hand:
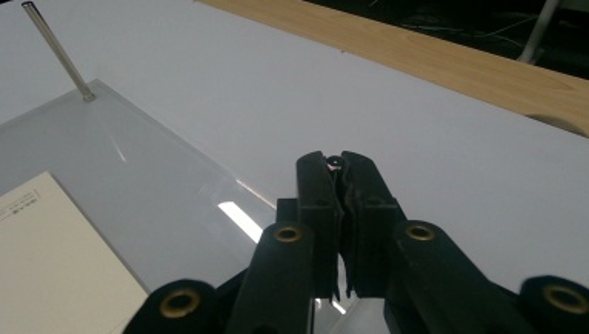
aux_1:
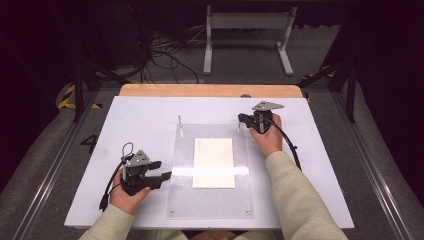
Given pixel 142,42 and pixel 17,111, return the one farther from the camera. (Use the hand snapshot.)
pixel 142,42
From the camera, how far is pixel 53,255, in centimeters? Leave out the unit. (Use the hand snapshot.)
15.8
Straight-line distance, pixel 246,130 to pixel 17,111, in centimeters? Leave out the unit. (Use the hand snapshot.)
17.3
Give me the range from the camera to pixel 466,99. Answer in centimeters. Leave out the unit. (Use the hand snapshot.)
21.6
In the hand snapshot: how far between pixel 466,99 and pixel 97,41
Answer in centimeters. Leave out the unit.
32.0
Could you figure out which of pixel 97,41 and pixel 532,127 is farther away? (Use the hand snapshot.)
pixel 97,41
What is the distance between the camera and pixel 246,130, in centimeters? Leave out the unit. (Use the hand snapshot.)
21.0
